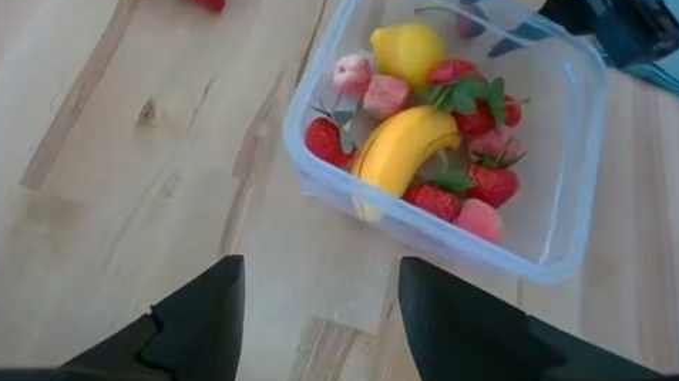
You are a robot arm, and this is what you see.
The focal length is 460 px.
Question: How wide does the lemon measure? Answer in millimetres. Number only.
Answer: 46

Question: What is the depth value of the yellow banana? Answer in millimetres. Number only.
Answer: 273

